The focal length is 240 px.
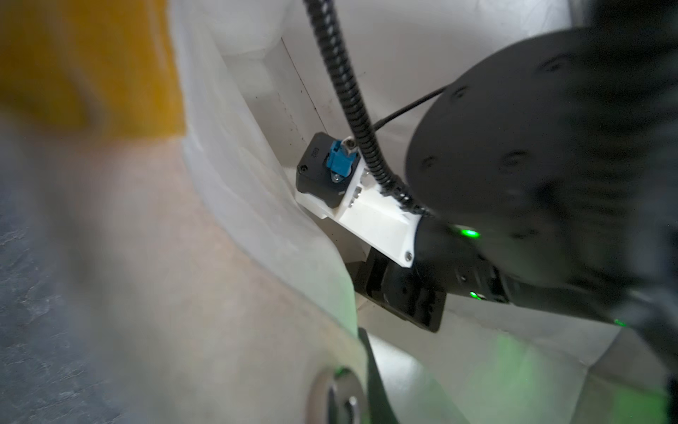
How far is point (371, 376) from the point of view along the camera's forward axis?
7.8 centimetres

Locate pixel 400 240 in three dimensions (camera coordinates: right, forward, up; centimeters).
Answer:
(3.9, 15.7, -1.9)

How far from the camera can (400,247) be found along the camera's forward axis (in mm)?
156

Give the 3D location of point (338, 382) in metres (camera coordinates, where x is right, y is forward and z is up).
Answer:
(-0.001, 0.069, -0.047)

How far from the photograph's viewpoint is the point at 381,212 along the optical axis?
0.524 feet

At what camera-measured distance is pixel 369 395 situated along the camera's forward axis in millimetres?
72

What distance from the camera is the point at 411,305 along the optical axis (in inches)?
6.74

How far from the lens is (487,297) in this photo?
0.132 m

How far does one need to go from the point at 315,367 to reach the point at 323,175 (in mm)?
106

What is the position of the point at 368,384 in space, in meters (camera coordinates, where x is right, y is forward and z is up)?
(0.009, 0.075, -0.052)

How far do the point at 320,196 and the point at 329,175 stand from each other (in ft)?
0.047

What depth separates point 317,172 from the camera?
0.500 ft

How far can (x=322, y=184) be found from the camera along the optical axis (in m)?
0.152

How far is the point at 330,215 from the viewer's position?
0.516 feet
